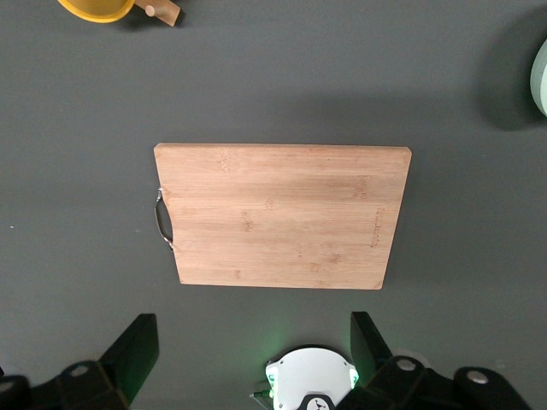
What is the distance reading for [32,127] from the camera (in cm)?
43.1

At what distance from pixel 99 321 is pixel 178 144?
40.6 cm

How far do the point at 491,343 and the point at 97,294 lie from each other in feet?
2.364

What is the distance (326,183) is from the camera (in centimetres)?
44.2

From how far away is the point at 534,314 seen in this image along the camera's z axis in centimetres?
56.7

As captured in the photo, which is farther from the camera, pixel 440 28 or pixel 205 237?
pixel 205 237

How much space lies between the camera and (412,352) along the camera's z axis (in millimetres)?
626

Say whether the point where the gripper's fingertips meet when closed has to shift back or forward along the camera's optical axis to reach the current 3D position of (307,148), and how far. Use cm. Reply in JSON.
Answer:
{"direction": "forward", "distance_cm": 25.7}

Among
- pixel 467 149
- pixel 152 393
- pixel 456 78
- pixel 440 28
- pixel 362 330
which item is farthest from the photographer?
pixel 152 393

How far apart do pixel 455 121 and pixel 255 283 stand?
0.368 meters

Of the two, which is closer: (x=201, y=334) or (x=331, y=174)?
(x=331, y=174)

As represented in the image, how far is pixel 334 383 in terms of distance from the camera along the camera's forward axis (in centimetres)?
59.9

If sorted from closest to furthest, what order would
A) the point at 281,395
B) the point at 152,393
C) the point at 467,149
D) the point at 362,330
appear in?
the point at 362,330, the point at 467,149, the point at 281,395, the point at 152,393

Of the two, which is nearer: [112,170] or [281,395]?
[112,170]

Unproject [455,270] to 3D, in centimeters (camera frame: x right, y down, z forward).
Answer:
(28.6, 9.9, 52.5)

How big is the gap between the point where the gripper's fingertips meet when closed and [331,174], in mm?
303

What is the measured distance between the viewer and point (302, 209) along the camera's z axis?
0.464m

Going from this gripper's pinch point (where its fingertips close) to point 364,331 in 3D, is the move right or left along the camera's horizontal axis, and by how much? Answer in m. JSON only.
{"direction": "right", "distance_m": 0.045}

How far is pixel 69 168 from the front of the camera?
18.10 inches

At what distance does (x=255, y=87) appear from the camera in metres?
0.396

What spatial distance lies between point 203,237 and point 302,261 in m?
0.154

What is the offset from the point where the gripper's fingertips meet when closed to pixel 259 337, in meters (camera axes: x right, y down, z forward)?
(-0.021, 0.182, 0.459)

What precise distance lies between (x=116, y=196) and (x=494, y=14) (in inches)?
20.36

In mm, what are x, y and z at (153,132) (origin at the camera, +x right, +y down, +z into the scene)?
(-159, -99, 429)

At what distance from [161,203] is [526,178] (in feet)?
1.665

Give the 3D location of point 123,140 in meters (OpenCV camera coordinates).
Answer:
(-0.202, -0.090, 0.436)

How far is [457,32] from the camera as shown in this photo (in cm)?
35.9
